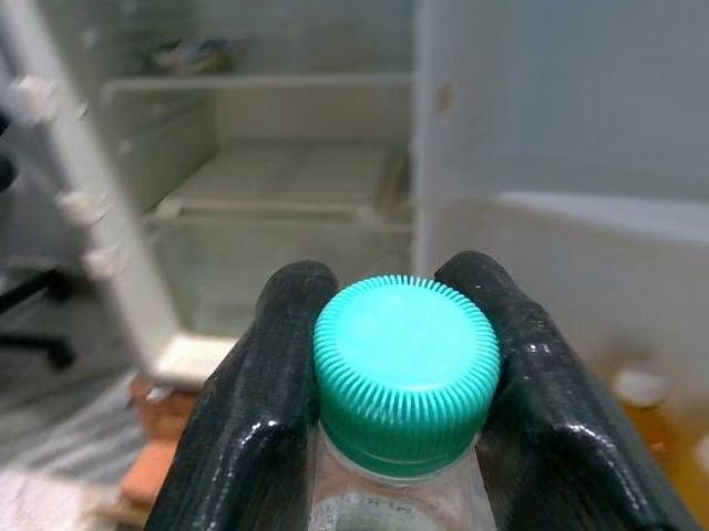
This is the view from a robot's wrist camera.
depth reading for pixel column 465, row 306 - 73 mm.
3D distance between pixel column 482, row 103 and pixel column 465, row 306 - 237 mm.
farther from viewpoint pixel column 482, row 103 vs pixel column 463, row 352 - Pixel column 482, row 103.
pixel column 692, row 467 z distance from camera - 302 mm.
